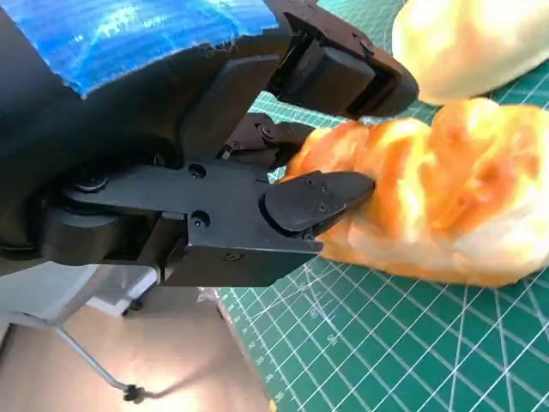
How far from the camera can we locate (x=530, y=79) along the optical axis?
139mm

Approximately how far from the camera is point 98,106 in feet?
0.175
